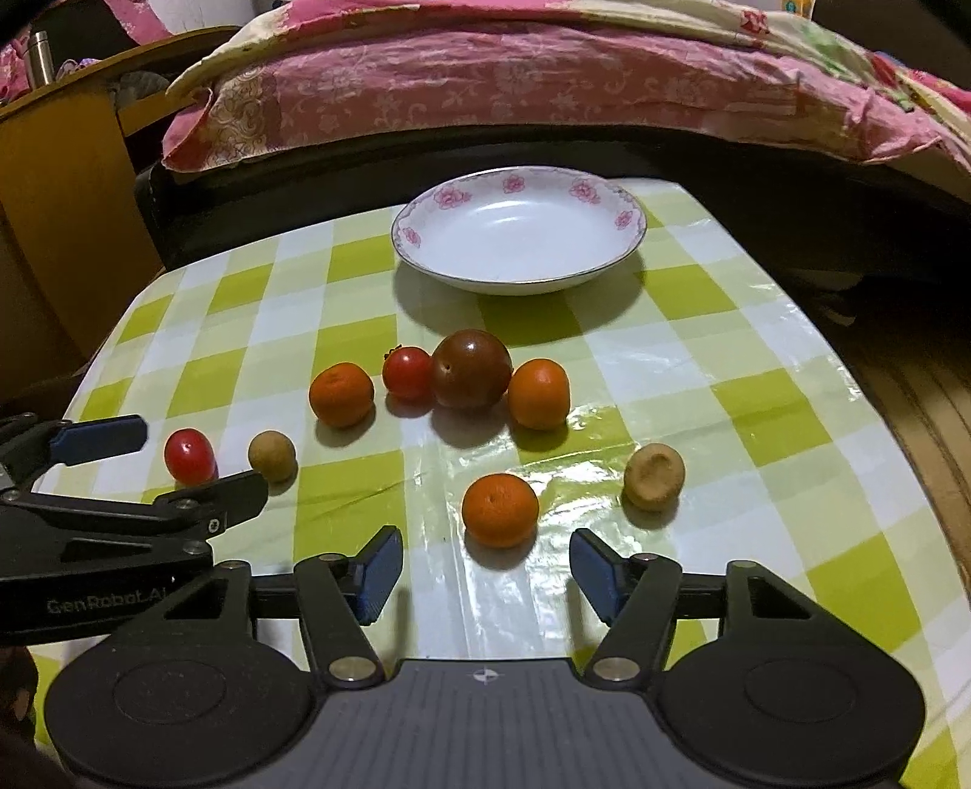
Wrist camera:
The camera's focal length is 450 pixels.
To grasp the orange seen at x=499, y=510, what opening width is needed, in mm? 32 millimeters
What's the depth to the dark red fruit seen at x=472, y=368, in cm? 21 centimeters
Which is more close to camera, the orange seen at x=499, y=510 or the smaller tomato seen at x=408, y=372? the orange
